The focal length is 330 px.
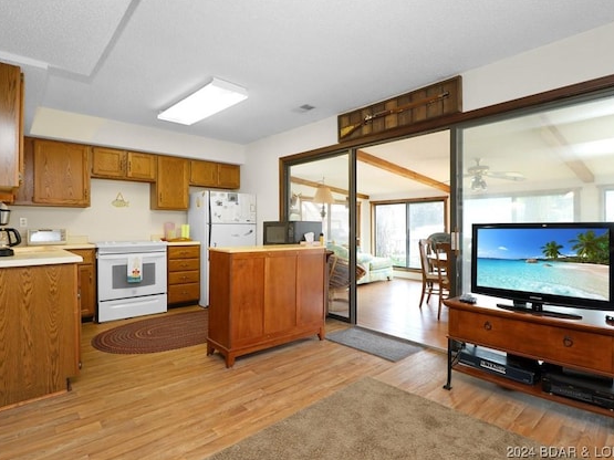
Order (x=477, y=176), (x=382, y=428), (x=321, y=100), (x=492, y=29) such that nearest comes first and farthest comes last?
(x=382, y=428), (x=492, y=29), (x=477, y=176), (x=321, y=100)

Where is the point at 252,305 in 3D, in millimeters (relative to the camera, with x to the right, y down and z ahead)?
(-484, 680, 2982)

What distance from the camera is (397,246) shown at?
8527mm

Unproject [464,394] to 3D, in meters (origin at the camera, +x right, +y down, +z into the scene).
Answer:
(1.13, 1.18, 2.37)

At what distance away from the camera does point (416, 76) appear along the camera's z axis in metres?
3.07

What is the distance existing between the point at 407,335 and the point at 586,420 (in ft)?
5.62

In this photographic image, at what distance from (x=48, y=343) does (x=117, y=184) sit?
125 inches

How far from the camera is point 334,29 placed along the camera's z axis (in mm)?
2331

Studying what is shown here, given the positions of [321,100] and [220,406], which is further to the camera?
[321,100]

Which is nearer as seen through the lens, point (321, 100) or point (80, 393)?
point (80, 393)

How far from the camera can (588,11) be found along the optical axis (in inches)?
83.5

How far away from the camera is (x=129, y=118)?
436cm

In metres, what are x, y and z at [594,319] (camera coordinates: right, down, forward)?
(1.77, 0.55, 2.01)

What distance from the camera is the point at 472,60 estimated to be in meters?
2.77

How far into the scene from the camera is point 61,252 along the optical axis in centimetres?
287

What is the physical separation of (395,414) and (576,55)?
2.83 m

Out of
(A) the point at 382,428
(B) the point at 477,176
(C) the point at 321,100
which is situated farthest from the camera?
(C) the point at 321,100

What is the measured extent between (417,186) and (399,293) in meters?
2.98

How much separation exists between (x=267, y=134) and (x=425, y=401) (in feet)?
13.5

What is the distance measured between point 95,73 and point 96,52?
30.7 inches

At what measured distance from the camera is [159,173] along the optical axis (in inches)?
196

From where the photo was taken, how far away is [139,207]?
514 centimetres
